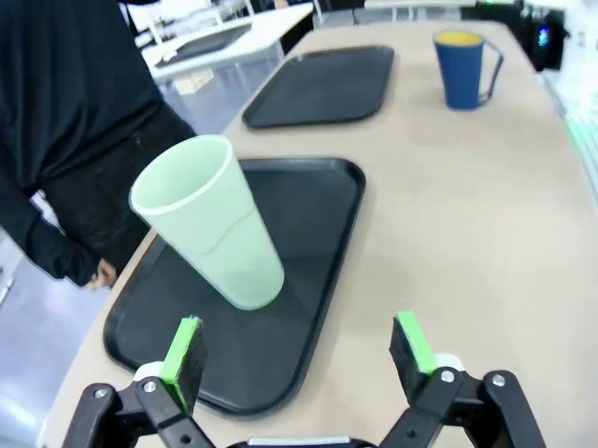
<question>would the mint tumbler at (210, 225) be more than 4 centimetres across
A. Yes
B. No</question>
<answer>A. Yes</answer>
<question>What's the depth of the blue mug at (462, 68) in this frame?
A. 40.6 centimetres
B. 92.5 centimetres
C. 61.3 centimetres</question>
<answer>A. 40.6 centimetres</answer>
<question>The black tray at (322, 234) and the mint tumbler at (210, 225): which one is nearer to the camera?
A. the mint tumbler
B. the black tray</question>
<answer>A. the mint tumbler</answer>
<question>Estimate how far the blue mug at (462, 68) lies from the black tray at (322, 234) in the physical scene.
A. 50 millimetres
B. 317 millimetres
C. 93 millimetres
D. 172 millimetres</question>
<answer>B. 317 millimetres</answer>
